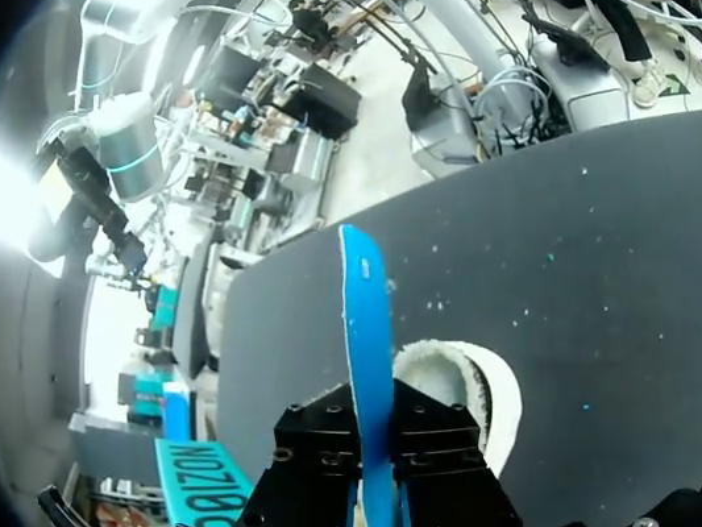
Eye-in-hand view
dist the surface at 427,167 to the surface at 282,178	1.25 m
closer to camera (the surface at 282,178 vs the surface at 220,373)	The surface at 220,373
the surface at 315,208 rearward offset from the surface at 186,307	0.52 m
